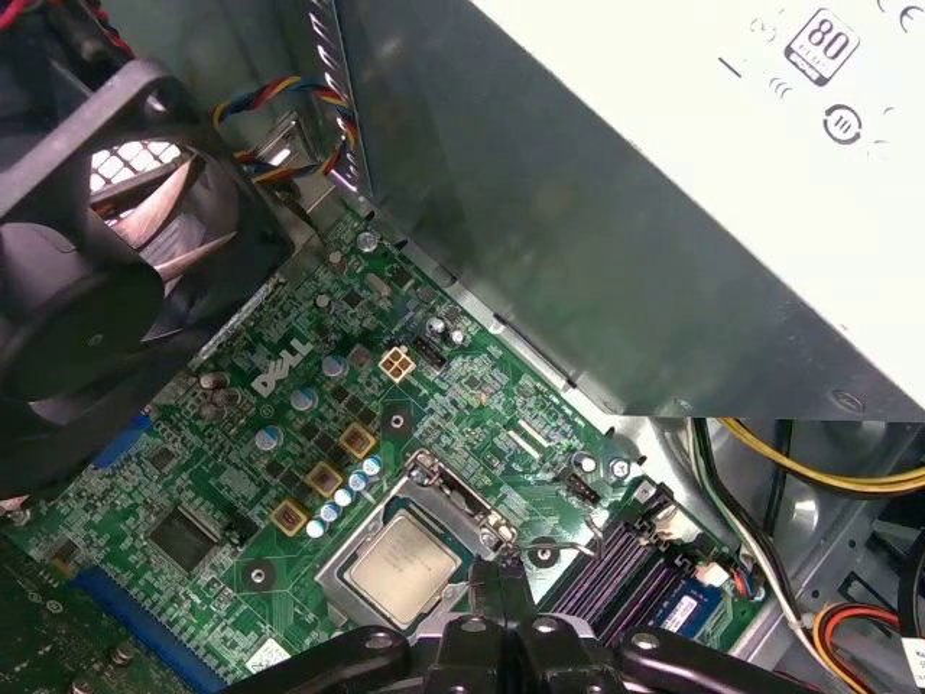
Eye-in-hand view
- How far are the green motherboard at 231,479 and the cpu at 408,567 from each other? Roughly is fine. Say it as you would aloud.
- three inches
